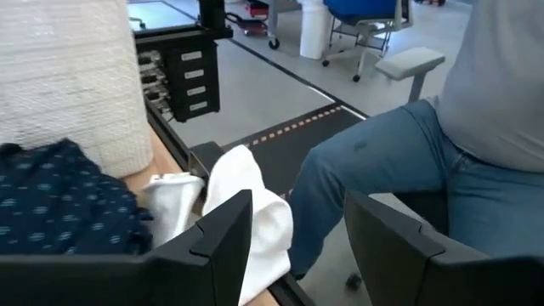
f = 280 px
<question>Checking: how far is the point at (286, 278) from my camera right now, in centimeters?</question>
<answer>Roughly 21.4 centimeters from the viewpoint.</answer>
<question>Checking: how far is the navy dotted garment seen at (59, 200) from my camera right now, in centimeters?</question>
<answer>Roughly 17.1 centimeters from the viewpoint.</answer>
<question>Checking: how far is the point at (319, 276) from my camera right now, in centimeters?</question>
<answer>Roughly 113.8 centimeters from the viewpoint.</answer>
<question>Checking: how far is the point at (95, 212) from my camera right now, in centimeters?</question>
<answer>Roughly 17.8 centimeters from the viewpoint.</answer>
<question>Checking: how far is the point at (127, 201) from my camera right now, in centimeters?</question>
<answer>Roughly 19.5 centimeters from the viewpoint.</answer>
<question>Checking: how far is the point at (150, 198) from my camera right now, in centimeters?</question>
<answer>Roughly 22.8 centimeters from the viewpoint.</answer>
